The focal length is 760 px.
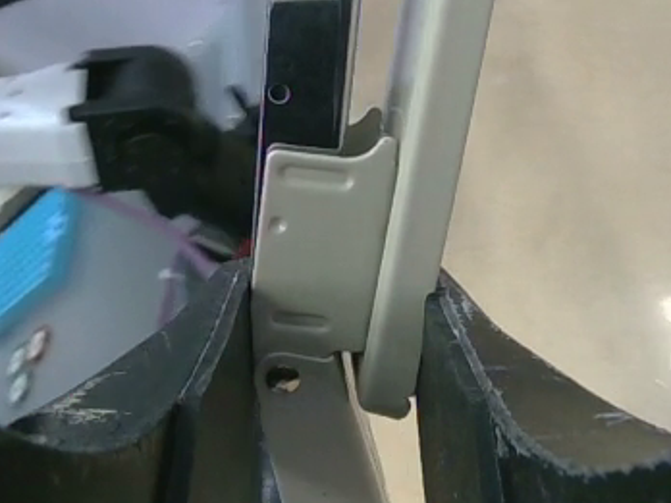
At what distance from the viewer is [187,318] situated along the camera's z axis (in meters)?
0.11

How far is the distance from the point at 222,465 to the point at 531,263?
287 mm

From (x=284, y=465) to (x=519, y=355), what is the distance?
0.05 meters

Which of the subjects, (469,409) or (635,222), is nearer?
(469,409)

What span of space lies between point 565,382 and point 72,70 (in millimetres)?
418

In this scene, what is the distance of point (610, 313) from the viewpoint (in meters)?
0.32

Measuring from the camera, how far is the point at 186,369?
93 millimetres

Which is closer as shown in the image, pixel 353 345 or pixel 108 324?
pixel 353 345

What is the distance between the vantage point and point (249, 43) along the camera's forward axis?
0.66 m

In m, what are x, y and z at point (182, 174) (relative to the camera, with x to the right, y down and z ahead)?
(-0.091, -0.046, 0.452)

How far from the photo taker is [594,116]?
35.6cm

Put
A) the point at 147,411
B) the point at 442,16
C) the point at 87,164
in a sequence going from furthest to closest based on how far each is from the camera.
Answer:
the point at 87,164
the point at 442,16
the point at 147,411

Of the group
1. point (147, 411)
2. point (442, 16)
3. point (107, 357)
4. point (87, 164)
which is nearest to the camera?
point (147, 411)

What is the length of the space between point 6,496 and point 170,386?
0.152ft

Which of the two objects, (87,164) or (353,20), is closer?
(353,20)

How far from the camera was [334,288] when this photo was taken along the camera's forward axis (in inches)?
4.91

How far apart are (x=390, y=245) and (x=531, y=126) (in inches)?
11.26

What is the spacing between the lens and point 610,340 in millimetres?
312

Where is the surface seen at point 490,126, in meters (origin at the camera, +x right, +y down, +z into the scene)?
(0.084, -0.068, 0.406)

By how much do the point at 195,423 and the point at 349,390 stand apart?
2.32 inches

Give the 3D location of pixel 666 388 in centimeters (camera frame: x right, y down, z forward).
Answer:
(12.5, 5.1, 28.8)

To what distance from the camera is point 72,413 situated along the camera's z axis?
7.8 cm

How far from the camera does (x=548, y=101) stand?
14.99 inches
